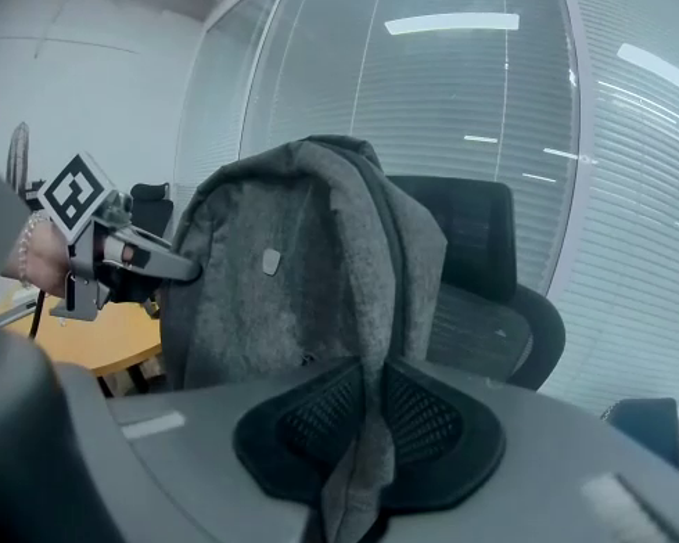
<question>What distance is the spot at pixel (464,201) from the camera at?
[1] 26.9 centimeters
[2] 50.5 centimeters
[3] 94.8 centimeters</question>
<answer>[1]</answer>
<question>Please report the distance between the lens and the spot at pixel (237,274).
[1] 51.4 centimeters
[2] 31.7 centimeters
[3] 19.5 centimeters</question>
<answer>[3]</answer>
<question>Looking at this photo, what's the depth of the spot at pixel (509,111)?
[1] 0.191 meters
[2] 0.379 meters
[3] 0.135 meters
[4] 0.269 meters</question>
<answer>[4]</answer>
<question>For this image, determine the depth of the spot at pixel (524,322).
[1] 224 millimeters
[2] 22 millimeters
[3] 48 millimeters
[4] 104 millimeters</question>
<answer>[1]</answer>
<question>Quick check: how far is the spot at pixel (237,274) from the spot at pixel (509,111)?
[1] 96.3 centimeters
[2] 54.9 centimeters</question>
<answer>[2]</answer>
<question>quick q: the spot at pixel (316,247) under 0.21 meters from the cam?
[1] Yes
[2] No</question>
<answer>[1]</answer>
